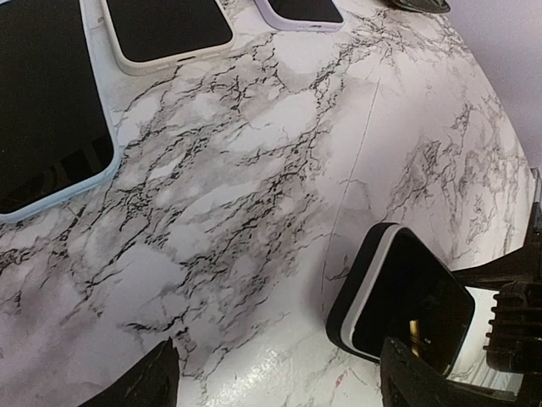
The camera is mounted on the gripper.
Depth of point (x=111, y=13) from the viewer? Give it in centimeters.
12.4 centimeters

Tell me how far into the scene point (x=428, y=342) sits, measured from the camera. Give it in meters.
0.146 meters

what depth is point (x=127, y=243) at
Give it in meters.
0.122 meters

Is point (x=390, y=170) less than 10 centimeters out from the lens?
No

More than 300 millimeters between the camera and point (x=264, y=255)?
No

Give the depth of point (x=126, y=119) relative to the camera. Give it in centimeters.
13.2 centimeters

